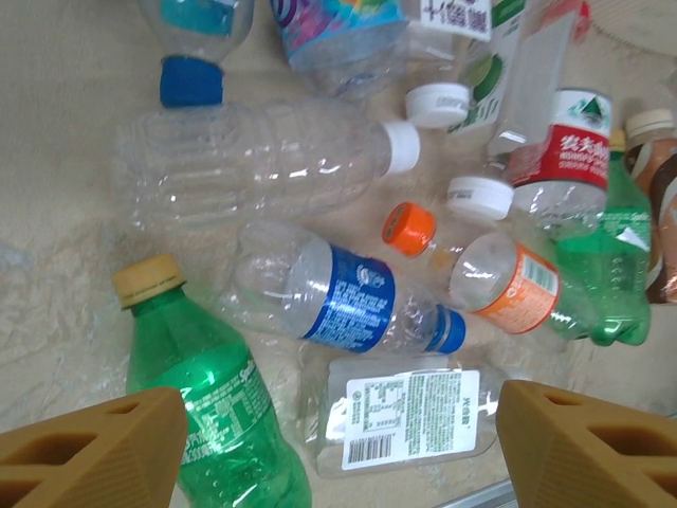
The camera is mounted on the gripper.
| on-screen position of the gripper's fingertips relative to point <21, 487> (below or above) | above |
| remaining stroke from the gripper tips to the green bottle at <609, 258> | 19.3 centimetres |
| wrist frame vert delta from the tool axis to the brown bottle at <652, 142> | 0.3 centimetres up |
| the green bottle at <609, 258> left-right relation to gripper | right |
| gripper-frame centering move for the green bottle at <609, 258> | 19.5 centimetres to the right, then 6.1 centimetres down |
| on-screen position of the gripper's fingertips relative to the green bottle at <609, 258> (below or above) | below |
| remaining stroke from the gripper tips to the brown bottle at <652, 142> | 28.3 centimetres |
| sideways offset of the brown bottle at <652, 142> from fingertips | 26.5 centimetres to the right |
